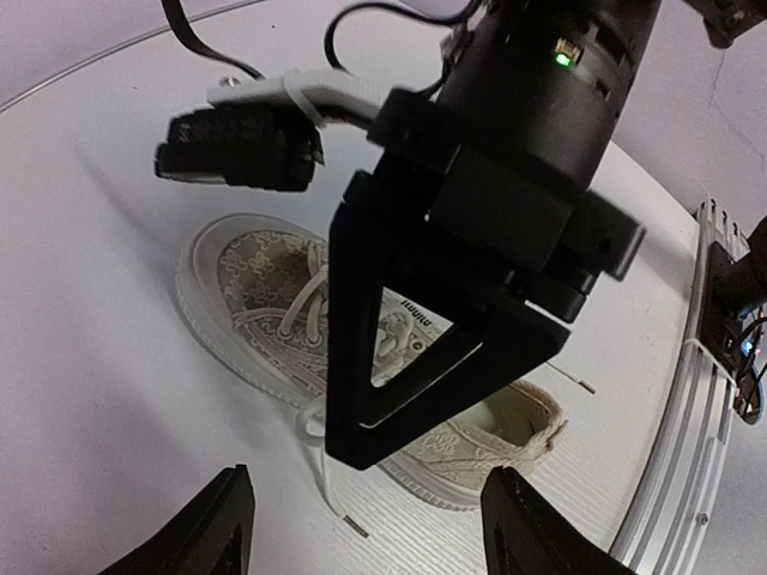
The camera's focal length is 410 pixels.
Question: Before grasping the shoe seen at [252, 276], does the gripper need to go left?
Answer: yep

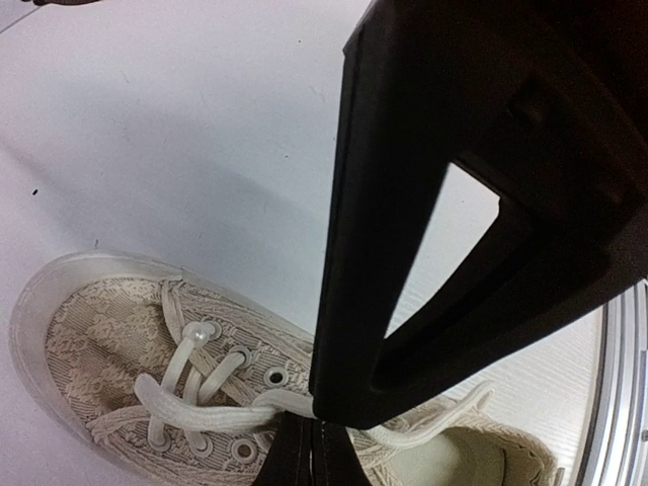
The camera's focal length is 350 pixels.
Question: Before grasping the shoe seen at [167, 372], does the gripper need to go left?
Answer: yep

